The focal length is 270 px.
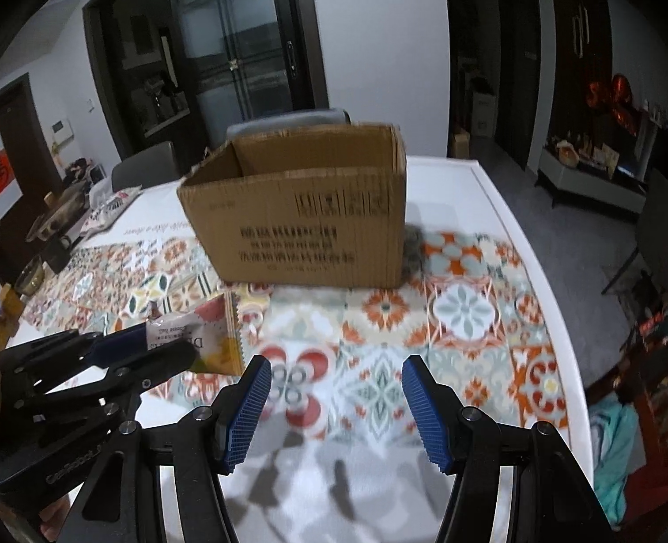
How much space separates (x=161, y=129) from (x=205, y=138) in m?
0.79

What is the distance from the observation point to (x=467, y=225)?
0.38 metres

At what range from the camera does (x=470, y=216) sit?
0.40m

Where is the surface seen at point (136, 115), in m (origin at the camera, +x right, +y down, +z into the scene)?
(-1.490, -1.208, 1.398)

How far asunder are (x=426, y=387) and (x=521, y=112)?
10.125 ft

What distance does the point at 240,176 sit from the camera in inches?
14.67

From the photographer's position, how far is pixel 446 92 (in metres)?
1.01

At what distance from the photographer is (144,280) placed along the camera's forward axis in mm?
387

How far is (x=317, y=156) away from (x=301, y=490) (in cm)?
37.6

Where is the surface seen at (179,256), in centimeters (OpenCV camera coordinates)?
(-26.8, -3.0, 41.8)

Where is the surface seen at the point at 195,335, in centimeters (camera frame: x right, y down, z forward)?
(-7.8, 3.5, 13.7)

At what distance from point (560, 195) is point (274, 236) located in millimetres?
2391

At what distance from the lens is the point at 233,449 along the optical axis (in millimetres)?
63

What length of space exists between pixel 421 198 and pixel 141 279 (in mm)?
512

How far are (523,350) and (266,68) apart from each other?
1566mm

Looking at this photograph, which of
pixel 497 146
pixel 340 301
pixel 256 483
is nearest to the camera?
pixel 256 483

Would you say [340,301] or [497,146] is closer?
[340,301]

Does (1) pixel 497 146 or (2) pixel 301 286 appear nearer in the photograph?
(2) pixel 301 286

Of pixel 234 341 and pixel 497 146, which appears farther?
pixel 497 146

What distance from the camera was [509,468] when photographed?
15.2cm

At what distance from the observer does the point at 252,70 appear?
1.13 m

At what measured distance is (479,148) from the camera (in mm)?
2463

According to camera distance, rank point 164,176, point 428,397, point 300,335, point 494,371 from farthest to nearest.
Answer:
point 164,176 > point 300,335 > point 494,371 > point 428,397
